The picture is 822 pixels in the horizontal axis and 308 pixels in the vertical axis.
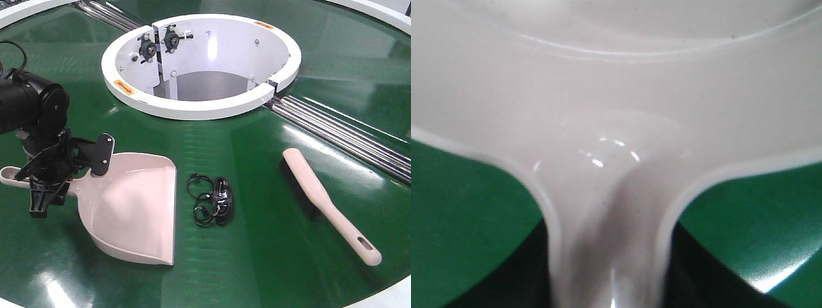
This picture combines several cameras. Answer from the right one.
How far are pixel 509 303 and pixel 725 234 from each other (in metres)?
0.152

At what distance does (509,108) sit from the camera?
0.113m

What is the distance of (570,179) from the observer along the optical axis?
11.1 cm

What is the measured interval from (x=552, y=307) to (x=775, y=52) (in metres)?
0.099

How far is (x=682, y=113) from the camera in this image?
0.117m

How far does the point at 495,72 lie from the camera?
0.116 meters

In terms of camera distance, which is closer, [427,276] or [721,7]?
[721,7]

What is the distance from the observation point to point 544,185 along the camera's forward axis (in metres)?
0.110

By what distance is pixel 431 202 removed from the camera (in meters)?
0.191

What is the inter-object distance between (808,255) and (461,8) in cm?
20.5

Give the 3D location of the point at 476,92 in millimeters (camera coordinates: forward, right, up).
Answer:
(111, -44, 20)

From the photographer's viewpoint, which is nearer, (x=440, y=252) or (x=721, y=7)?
(x=721, y=7)

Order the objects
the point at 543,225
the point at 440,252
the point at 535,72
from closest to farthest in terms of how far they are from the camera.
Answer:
1. the point at 543,225
2. the point at 535,72
3. the point at 440,252

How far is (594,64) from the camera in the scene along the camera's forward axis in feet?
0.469

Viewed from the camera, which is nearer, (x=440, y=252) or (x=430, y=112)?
(x=430, y=112)

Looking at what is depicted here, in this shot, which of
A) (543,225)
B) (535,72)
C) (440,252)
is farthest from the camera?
(440,252)

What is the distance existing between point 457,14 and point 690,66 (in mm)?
79

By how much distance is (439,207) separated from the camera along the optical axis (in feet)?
0.641

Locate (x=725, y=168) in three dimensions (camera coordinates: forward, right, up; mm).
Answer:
(124, 37, -5)

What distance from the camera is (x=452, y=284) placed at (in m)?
0.239

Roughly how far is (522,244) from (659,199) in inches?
1.66

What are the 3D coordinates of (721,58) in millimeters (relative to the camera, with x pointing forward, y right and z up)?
(118, 35, 32)

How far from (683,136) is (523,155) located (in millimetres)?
51
